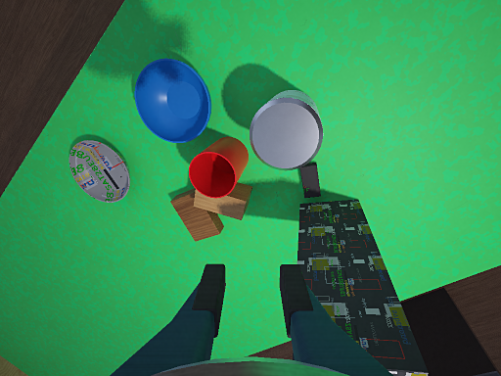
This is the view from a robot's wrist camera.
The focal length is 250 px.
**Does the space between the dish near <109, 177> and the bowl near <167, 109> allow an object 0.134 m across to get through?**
No

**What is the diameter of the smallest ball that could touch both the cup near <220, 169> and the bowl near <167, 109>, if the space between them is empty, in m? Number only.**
0.020

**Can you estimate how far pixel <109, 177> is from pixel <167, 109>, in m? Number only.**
0.179

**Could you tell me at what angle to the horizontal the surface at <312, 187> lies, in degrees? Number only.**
0

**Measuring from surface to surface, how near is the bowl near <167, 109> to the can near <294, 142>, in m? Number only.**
0.066

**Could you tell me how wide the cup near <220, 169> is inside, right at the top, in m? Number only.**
0.059

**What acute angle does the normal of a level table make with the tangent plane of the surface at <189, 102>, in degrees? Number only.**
90

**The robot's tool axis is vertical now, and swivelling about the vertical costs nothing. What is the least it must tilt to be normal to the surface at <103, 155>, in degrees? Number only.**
0

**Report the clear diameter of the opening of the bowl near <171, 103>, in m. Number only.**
0.102

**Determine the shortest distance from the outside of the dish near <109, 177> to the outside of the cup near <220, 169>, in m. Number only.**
0.139

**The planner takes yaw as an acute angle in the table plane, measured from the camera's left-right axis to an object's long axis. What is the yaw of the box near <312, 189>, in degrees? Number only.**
77

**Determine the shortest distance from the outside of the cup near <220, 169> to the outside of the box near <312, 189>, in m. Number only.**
0.077

